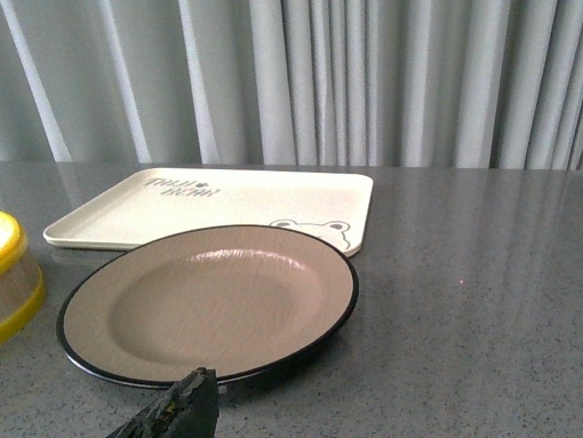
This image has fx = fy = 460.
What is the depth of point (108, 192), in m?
0.633
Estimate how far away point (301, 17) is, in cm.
66.9
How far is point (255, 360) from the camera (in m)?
0.290
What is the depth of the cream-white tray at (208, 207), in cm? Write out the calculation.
Real size: about 37.4 cm
Opposite edges: (79, 207), (367, 215)
Size in the image = sqrt((367 - 79)^2 + (215 - 207)^2) = 288 px
Distance = focal length * real size / size in the image = 460 * 37.4 / 288 = 59.7 cm
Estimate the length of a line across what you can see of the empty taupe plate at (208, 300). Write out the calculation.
Real size: about 21.4 cm
Opposite edges: (57, 333), (357, 281)
Size in the image = sqrt((357 - 57)^2 + (333 - 281)^2) = 304 px
